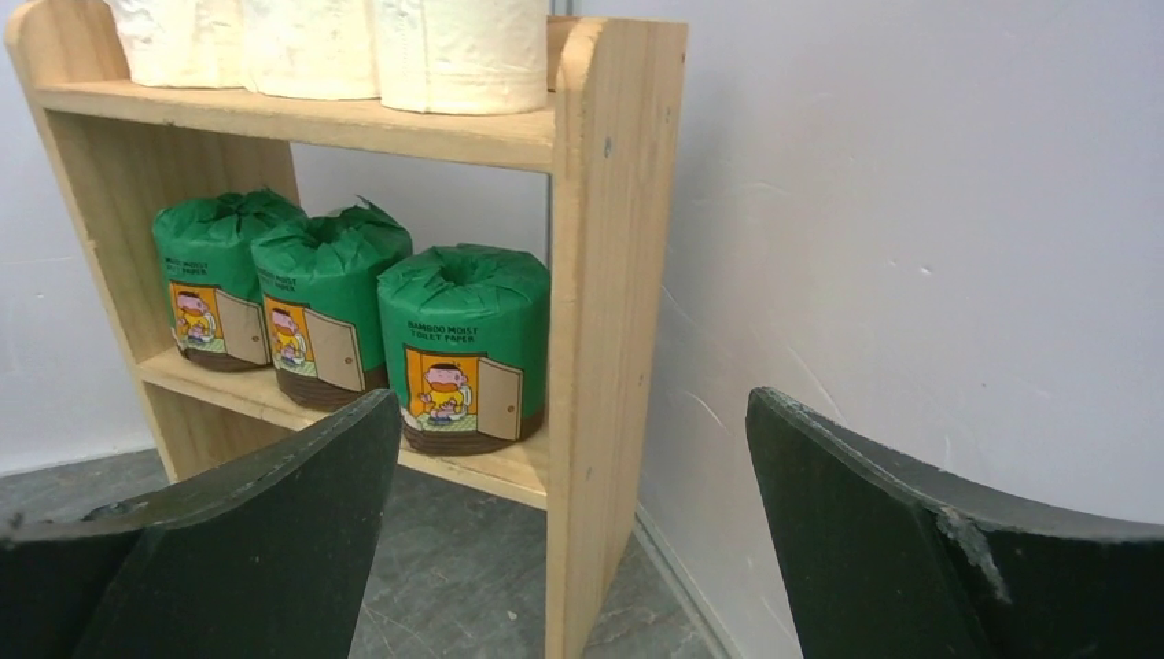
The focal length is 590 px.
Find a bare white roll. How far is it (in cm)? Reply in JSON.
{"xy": [459, 47], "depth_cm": 31.3}
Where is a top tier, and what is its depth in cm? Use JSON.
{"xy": [62, 35], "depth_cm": 39.0}
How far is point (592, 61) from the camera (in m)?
0.254
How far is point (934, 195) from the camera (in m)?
0.308
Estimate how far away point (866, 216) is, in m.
0.349
